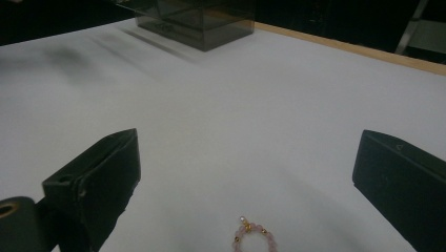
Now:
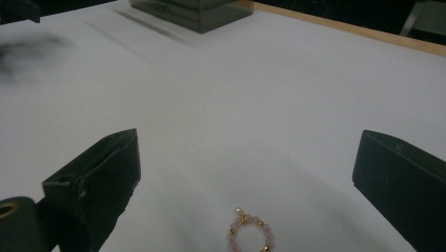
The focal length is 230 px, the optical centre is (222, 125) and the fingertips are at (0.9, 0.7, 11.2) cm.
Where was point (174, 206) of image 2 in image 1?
[178, 213]
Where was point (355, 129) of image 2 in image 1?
[352, 142]
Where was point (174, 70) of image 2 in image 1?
[178, 86]
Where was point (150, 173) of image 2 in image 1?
[153, 181]
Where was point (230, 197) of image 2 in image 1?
[233, 206]
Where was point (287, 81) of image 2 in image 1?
[286, 96]
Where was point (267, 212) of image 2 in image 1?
[269, 221]
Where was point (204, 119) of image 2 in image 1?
[206, 130]
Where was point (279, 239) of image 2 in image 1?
[281, 247]
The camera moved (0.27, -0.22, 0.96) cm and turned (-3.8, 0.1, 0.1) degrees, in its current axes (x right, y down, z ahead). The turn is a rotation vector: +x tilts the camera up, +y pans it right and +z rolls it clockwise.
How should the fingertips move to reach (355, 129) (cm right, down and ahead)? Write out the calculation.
In image 1: (352, 142)
Lens distortion: small
With the camera's turn undone = (352, 142) rotated by (3.8, -0.1, -0.1) degrees = (351, 126)
Disparity in x = 351 - 355 = -4 px, too small to triangulate
Depth by eye ~ 20.3 cm
Right of the camera = (x - centre x) * depth / focal length = (355 - 222) * 20.3 / 230 = 11.7 cm
Down from the camera = (y - centre y) * depth / focal length = (129 - 125) * 20.3 / 230 = 0.4 cm
Offset = (right, down, depth) - fingertips = (11.7, 0.4, 20.3) - (0.9, 0.7, 11.2) = (10.8, -0.3, 9.1) cm
Is that point where the fingertips would close? no
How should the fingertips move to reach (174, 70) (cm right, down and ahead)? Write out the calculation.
In image 1: (178, 86)
Lens distortion: small
With the camera's turn undone = (178, 86) rotated by (3.8, -0.1, -0.1) degrees = (177, 70)
Disparity in x = 177 - 174 = 3 px, too small to triangulate
Depth by eye ~ 28.4 cm
Right of the camera = (x - centre x) * depth / focal length = (174 - 222) * 28.4 / 230 = -5.9 cm
Down from the camera = (y - centre y) * depth / focal length = (70 - 125) * 28.4 / 230 = -6.8 cm
Offset = (right, down, depth) - fingertips = (-5.9, -6.8, 28.4) - (0.9, 0.7, 11.2) = (-6.8, -7.5, 17.2) cm
Is that point where the fingertips would close? no
